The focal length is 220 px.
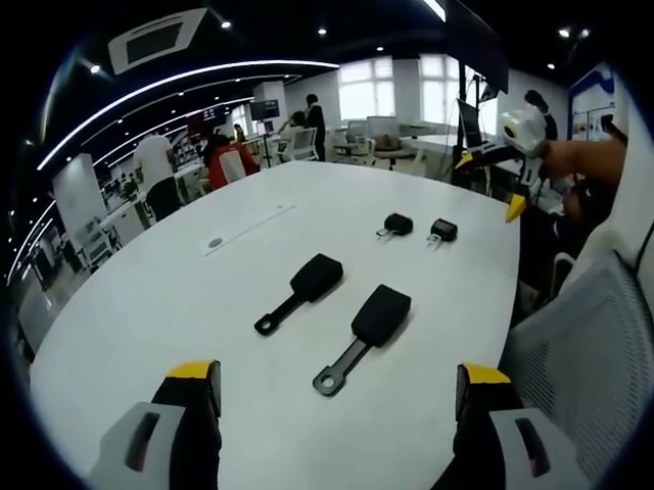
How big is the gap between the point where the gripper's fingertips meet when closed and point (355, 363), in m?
0.125

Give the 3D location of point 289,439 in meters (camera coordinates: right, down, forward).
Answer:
(-0.046, 0.178, 0.157)

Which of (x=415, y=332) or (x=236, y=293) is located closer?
(x=415, y=332)

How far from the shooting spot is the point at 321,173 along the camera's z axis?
2.767 feet

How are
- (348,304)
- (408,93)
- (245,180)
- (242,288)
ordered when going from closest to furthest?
(348,304), (242,288), (245,180), (408,93)

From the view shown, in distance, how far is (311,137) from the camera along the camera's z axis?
2.394 meters

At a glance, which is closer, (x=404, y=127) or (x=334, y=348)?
(x=334, y=348)

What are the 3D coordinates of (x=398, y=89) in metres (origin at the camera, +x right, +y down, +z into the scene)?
(1.303, -3.611, 3.352)

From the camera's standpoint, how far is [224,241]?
0.470 metres

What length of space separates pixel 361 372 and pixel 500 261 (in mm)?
335

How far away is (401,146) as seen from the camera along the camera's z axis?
2856 millimetres

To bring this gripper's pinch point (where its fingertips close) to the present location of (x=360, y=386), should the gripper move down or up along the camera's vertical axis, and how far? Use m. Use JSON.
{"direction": "down", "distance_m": 0.076}

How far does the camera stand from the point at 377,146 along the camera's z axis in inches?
112.83

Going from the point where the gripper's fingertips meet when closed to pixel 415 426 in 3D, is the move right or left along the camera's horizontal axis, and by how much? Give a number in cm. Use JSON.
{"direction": "right", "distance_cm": 7.6}

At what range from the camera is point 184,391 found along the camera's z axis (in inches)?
2.44

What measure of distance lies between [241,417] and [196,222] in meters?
0.626

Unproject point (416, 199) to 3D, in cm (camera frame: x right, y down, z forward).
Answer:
(22.7, -17.3, 56.5)

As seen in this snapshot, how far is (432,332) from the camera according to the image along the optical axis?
245 mm

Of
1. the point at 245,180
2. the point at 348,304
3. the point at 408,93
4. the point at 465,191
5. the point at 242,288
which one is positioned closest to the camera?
the point at 348,304

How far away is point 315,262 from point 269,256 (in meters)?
0.121

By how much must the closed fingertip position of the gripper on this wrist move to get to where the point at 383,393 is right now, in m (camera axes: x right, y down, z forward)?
(0.047, 0.082, 0.078)

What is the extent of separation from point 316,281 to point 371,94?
5.132 metres

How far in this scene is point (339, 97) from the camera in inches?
163.07

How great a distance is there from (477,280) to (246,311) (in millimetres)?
372

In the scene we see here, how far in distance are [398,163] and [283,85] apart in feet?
15.088

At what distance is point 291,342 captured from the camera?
0.254 meters

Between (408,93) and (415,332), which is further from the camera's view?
(408,93)
